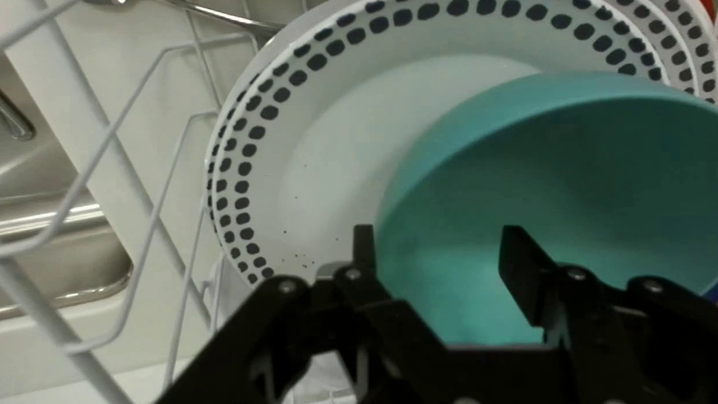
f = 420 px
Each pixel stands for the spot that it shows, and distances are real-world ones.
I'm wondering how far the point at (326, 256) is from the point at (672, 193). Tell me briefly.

Somewhere around 186 millimetres.

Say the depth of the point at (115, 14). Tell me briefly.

Somewhere near 249 millimetres.

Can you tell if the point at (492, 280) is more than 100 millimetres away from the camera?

yes

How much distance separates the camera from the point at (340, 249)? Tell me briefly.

Approximately 271 millimetres.

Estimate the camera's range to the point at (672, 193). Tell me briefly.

About 189 millimetres from the camera.

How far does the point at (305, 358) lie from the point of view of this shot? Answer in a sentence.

I'd estimate 118 millimetres.

